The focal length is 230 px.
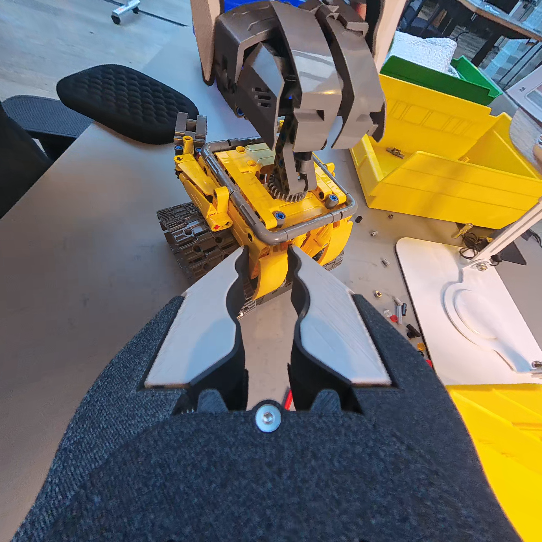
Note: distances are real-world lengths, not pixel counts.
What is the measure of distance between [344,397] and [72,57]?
2489 millimetres

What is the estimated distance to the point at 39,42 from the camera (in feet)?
5.04

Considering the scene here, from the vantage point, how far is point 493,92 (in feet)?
1.65

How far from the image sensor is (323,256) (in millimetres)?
191

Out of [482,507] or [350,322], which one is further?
[350,322]

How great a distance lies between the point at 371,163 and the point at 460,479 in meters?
0.36

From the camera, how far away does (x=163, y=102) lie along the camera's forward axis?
337 mm

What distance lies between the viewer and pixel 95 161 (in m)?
0.28

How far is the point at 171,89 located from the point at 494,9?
3.80m

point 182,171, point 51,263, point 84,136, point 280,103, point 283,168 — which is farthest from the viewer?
point 84,136

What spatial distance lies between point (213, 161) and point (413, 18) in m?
3.71

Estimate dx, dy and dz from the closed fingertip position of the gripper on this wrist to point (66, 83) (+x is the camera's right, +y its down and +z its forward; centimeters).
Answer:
(-28.0, -24.2, 15.9)

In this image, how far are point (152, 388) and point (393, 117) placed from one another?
21.23 inches

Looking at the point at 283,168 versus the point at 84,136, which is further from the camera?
the point at 84,136

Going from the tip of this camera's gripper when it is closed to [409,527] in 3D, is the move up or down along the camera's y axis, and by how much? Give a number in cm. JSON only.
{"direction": "down", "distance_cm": 5.7}

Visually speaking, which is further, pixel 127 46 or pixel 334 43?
pixel 127 46

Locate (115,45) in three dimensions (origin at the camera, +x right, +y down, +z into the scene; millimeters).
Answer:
(-1193, -1727, 1740)

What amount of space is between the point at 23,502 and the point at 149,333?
0.17m

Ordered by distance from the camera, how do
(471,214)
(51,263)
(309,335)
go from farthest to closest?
(471,214), (51,263), (309,335)

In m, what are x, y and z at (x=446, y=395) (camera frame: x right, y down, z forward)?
(0.046, 0.033, 0.060)

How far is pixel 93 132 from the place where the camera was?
30.1 cm

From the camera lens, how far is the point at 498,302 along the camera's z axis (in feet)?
1.01

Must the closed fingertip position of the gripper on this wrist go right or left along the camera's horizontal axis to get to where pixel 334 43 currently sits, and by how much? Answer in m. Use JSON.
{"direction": "right", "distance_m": 0.030}

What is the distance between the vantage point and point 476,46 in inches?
135.80

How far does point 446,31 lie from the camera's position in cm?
252.9

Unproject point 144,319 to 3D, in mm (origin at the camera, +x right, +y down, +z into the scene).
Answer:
(-112, 44, 202)

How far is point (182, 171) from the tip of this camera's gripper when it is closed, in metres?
0.09
